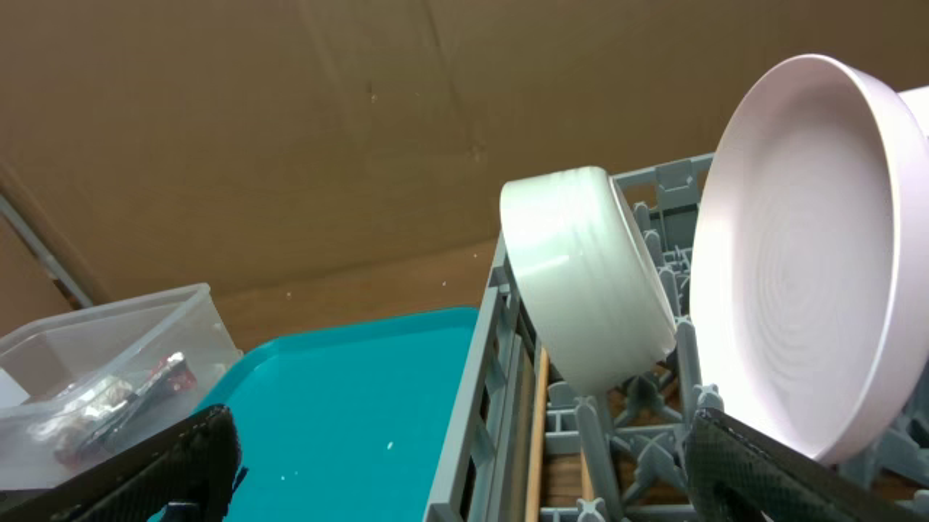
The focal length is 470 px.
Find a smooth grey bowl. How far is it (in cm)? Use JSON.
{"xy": [588, 276], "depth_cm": 18.9}
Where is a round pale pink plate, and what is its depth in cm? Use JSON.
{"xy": [813, 247], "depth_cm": 21.6}
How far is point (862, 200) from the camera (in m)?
0.184
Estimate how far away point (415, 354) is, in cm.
45.2
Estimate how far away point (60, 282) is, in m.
0.888
